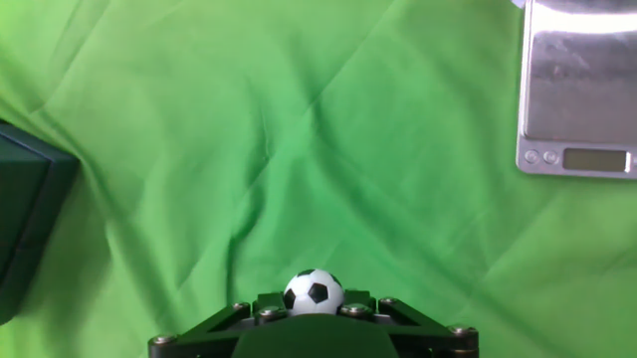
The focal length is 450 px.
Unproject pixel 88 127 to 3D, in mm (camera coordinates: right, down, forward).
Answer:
(-189, -38, 366)

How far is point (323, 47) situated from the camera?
0.342 m

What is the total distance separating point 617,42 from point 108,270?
1.372ft

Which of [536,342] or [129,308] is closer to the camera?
[536,342]

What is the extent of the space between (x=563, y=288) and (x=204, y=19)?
33.8cm

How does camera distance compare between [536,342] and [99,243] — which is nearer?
[536,342]

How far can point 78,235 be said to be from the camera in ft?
1.218

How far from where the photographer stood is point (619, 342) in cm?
32.7

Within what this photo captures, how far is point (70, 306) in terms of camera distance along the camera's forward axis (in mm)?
375

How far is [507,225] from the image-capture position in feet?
1.092

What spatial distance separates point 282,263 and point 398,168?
117 millimetres

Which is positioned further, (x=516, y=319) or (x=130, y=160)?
(x=130, y=160)

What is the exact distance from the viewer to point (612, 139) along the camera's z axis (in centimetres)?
31.3

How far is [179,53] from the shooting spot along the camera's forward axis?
0.355m

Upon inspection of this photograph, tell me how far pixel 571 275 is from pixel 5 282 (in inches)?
16.89

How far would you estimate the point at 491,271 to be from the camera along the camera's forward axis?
1.100ft

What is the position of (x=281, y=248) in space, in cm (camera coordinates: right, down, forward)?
(-3.2, 5.8, 35.3)

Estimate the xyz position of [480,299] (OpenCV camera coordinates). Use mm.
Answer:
(118, 93, 336)

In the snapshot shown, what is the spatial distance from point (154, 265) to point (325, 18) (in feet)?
0.778

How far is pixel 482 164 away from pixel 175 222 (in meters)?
0.242

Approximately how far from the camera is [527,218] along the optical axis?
33.1 cm
